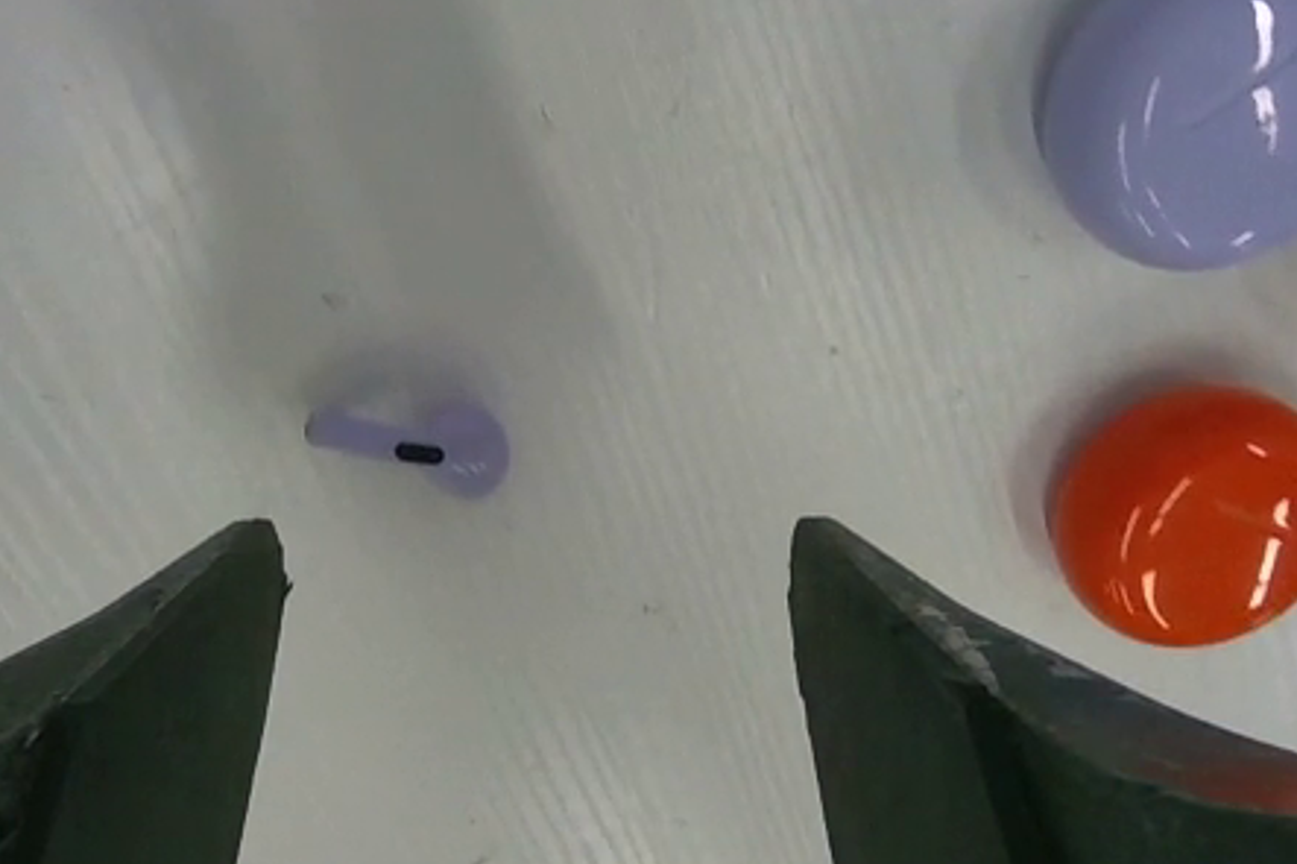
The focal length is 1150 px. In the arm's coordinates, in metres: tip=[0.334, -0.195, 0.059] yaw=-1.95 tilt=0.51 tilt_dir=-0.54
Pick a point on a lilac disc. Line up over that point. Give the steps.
Lilac disc: at (1216, 101)
Where the gripper would land: (508, 409)
Gap right in the image ≈ 0.101 m
Gap up in the image ≈ 0.051 m
Image right, in the arm's axes = (cos(yaw), sin(yaw)) = (cos(-1.95), sin(-1.95)) = (-0.370, -0.929)
Image up, in the arm's axes = (-sin(yaw), cos(yaw)) = (0.929, -0.370)
Move = gap right × image right + gap up × image up = 0.101 × (-0.370, -0.929) + 0.051 × (0.929, -0.370) = (0.010, -0.113) m
Goal = tip + move = (0.334, -0.195) + (0.010, -0.113) = (0.344, -0.308) m
Length of the move = √(0.010² + (-0.113)²) = 0.113 m
Already lined up (within 0.02 m)? 0.113 ≥ 0.02, so no
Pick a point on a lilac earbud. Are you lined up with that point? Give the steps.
Lilac earbud: at (461, 449)
Where the gripper would land: (508, 409)
Gap right in the image ≈ -0.009 m
Gap up in the image ≈ -0.006 m
Image right, in the arm's axes = (cos(yaw), sin(yaw)) = (cos(-1.95), sin(-1.95)) = (-0.370, -0.929)
Image up, in the arm's axes = (-sin(yaw), cos(yaw)) = (0.929, -0.370)
Move = gap right × image right + gap up × image up = -0.009 × (-0.370, -0.929) + (-0.006) × (0.929, -0.370) = (-0.002, 0.011) m
Goal = tip + move = (0.334, -0.195) + (-0.002, 0.011) = (0.332, -0.184) m
Length of the move = √((-0.002)² + 0.011²) = 0.011 m
Lined up (within 0.02 m)? 0.011 < 0.02, so yes
